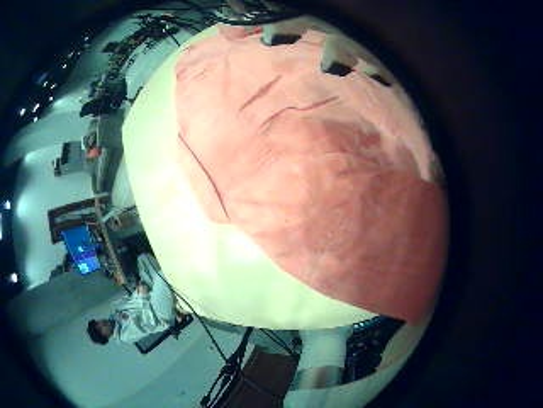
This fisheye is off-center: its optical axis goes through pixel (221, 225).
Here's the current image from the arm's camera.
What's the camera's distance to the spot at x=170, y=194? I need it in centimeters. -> 26.2
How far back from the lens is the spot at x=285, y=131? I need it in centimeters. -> 10.9
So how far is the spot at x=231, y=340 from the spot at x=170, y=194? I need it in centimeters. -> 187.0
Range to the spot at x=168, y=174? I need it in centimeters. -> 24.9
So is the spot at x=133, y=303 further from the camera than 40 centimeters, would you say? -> Yes.
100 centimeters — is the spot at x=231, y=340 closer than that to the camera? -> No.
